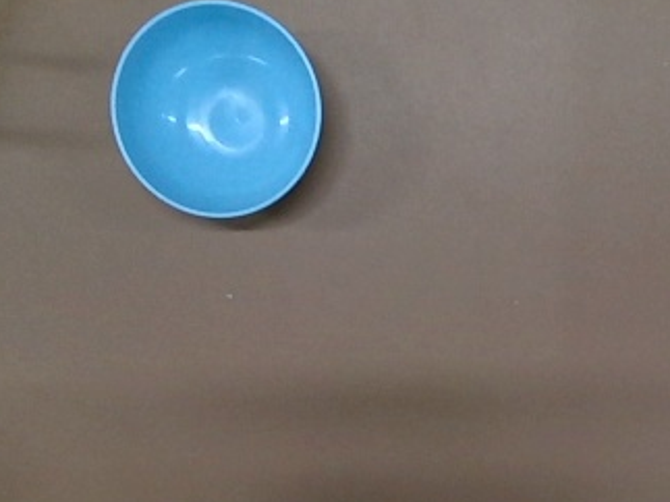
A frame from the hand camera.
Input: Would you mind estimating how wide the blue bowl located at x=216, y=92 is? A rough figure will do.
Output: 132 millimeters
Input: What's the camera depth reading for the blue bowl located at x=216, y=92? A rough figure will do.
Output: 544 millimeters
